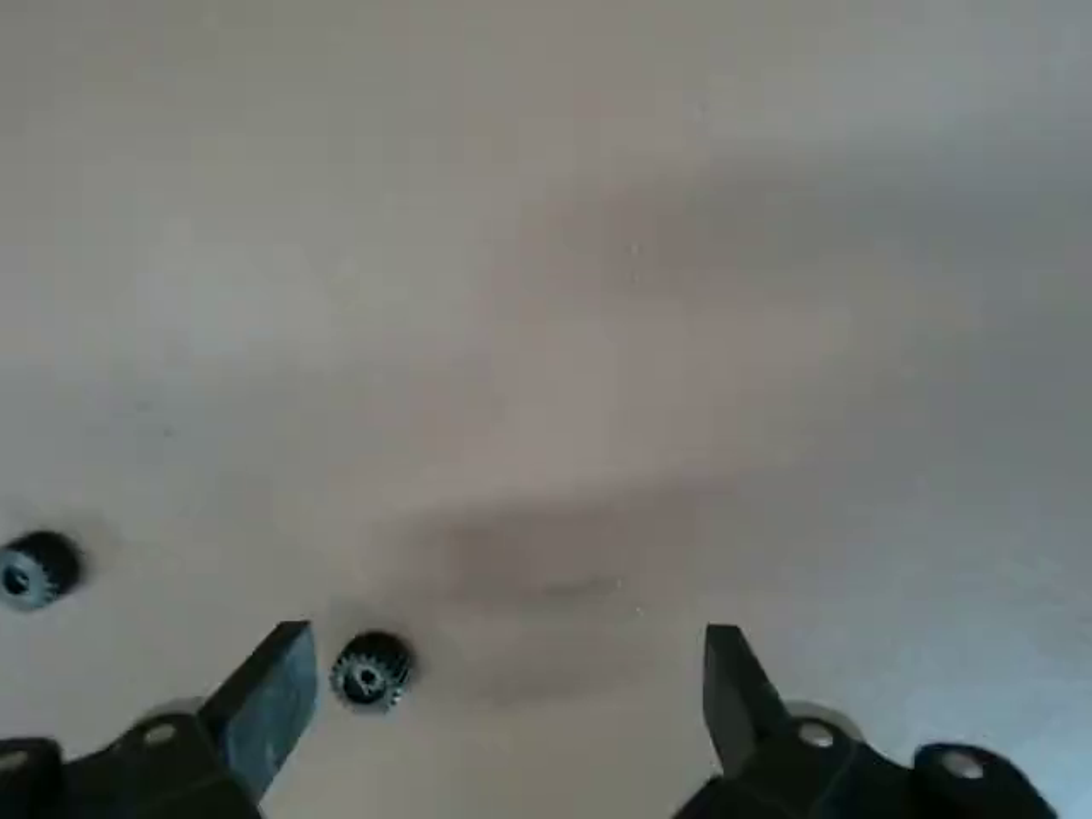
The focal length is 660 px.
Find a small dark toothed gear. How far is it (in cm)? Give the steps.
Pixel: (369, 678)
Edge pixels: (353, 708), (390, 635)
Apparent span = √((390 − 353)² + (708 − 635)²) = 82 px
Physical span ≈ 2.3 cm
Depth = focal length × physical span / apparent span = 660 × 2.3 / 82 = 18.5 cm
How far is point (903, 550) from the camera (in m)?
0.18
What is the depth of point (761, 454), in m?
0.18
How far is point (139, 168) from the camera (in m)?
0.17
